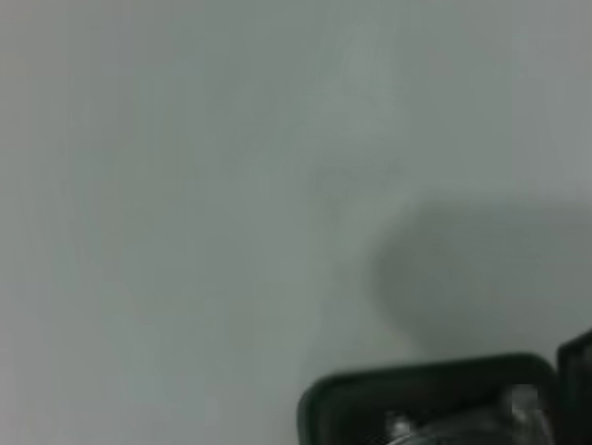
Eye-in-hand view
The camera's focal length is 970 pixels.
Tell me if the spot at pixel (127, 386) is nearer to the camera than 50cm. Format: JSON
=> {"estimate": true}
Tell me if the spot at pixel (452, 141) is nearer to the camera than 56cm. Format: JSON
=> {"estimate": true}
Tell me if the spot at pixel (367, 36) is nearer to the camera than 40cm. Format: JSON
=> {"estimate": true}
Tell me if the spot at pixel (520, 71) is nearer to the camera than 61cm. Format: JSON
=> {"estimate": true}
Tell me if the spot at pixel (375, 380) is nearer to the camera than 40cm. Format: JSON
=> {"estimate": true}
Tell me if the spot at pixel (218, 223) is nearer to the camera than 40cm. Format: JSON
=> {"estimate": true}
